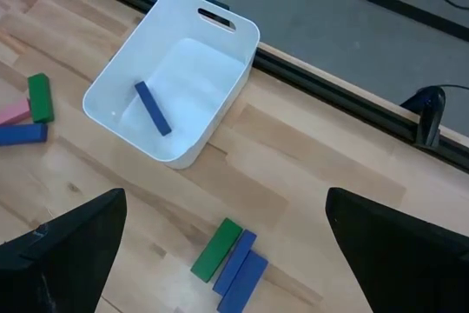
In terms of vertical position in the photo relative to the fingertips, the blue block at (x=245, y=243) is further down.
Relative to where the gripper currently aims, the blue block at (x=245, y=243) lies 0.03 m right and 0.15 m down.
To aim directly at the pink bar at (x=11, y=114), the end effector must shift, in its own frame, down.
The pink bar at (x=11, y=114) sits 0.42 m from the gripper's fingertips.
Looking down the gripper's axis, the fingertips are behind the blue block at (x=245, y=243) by 0.17 m.
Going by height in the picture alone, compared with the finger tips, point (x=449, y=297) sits lower.
